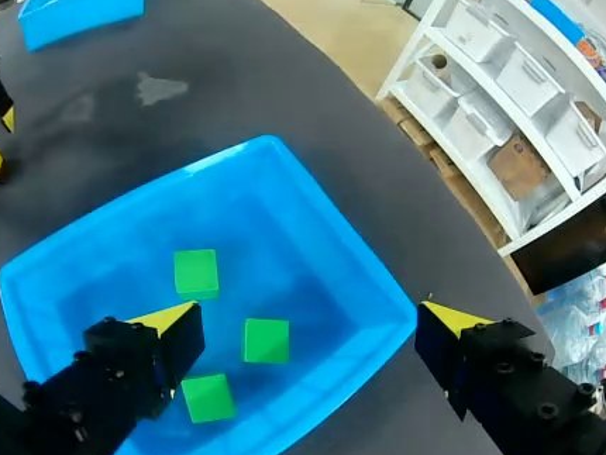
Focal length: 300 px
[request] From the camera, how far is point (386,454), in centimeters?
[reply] 19.7 cm.
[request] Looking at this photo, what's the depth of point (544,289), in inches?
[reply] 48.6 in.
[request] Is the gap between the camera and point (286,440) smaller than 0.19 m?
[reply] Yes.
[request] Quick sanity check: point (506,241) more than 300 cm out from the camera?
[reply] No.
